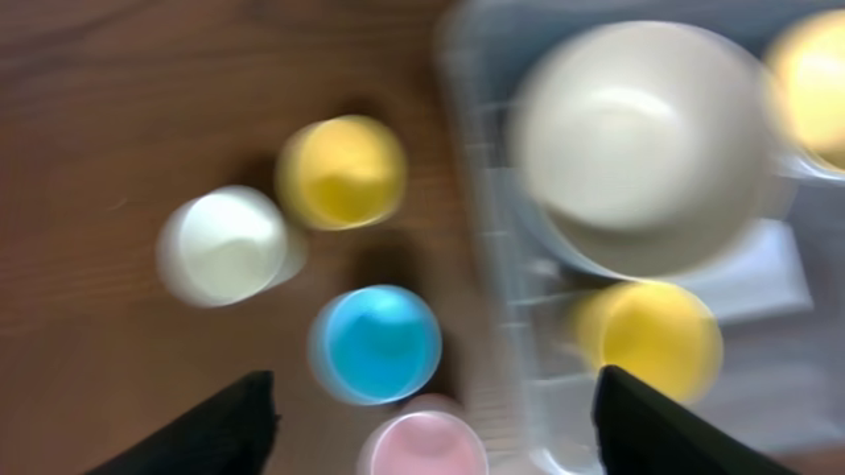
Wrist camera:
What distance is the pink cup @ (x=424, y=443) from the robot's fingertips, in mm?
230
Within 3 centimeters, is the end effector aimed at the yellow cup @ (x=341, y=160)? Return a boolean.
False
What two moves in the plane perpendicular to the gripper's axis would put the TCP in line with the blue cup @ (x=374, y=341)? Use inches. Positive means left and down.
(1.6, 6.1)
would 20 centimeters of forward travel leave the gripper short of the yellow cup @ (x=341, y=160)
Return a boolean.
True
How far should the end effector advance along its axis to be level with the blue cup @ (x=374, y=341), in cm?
20.4
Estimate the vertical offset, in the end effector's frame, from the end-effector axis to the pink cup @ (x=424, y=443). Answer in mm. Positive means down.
187
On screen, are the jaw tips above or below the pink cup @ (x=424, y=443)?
Above
